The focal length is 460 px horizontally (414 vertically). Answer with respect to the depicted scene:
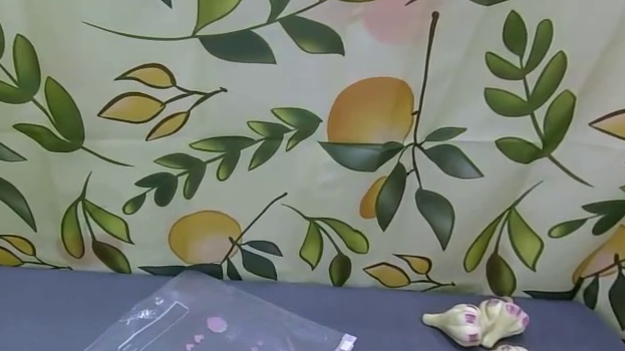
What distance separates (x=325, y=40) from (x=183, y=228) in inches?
13.93

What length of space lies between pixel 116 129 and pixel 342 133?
280 millimetres

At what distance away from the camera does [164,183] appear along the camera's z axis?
61.6 centimetres

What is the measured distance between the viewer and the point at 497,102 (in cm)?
62.9

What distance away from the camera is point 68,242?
647 millimetres

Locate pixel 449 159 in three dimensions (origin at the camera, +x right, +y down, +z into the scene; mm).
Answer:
(177, -23, 667)

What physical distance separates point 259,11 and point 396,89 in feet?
0.60

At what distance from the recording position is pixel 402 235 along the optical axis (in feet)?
2.40

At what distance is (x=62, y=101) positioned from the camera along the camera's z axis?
19.98 inches

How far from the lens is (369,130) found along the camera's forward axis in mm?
587

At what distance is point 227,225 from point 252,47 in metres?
0.30

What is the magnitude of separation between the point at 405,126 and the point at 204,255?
1.176ft

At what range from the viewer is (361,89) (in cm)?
55.7

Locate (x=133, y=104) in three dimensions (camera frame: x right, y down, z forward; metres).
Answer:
(-0.211, -0.095, 0.526)

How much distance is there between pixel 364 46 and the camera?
538mm

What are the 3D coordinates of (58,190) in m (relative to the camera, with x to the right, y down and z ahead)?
(-0.348, 0.022, 0.588)

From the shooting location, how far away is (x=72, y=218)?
0.62m

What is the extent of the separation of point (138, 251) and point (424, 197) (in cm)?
43.2
